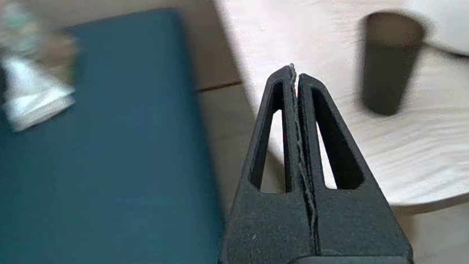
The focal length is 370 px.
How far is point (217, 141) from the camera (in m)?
1.604
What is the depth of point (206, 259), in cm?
67.8
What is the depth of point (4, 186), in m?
0.851
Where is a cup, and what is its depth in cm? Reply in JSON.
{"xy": [389, 60], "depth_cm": 41.4}
